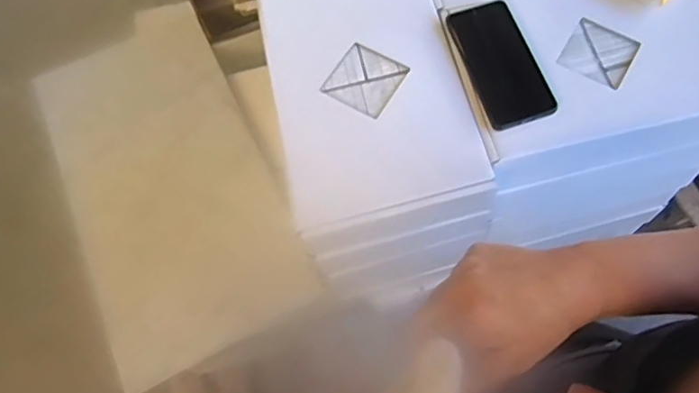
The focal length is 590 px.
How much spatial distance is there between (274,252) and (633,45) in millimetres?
599

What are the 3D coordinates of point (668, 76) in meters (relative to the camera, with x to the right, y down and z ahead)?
(0.388, -0.145, 0.655)

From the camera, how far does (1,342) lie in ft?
5.08

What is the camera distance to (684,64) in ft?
2.16

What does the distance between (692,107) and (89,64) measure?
102.5 cm

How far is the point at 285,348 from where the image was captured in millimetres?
1261

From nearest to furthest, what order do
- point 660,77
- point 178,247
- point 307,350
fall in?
point 660,77 < point 178,247 < point 307,350

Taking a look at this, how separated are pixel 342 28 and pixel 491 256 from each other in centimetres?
45.8

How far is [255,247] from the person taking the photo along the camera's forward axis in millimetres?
961

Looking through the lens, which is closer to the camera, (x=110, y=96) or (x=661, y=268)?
(x=661, y=268)

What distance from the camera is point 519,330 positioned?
0.34 m

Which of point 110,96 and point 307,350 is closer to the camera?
point 110,96

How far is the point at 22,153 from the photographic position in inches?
65.70

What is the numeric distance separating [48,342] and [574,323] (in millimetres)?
1471

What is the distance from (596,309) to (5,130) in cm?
173.5

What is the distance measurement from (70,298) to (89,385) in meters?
0.21

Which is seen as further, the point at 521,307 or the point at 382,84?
the point at 382,84

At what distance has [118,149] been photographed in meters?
1.07

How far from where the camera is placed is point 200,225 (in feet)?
3.33

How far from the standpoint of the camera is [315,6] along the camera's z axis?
28.97 inches

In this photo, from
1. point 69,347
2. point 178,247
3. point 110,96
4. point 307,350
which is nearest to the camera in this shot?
point 178,247

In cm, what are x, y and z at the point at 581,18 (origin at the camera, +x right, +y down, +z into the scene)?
(29.1, -22.2, 68.5)

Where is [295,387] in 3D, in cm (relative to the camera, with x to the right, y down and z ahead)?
(-10.2, 39.3, 129.1)
